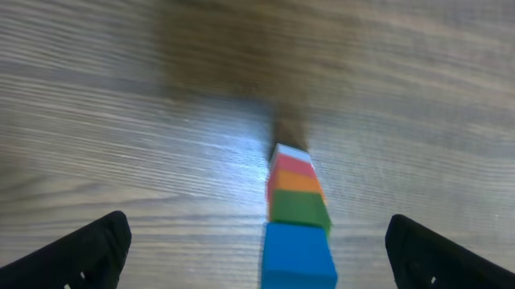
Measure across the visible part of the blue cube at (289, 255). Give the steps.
Actual span ≈ 2.6 cm
Endpoints: (263, 255), (330, 255)
Span in the image = 330 − 263 = 67 px
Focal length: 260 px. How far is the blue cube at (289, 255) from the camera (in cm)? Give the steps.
Distance from the camera = focal length × actual span / span in the image = 260 × 2.6 / 67 = 10.1 cm
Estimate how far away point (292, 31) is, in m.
0.186
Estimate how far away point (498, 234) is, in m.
0.229
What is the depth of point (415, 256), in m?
0.081
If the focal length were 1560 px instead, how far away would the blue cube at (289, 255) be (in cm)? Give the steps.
Distance from the camera = focal length × actual span / span in the image = 1560 × 2.6 / 67 = 60.5 cm
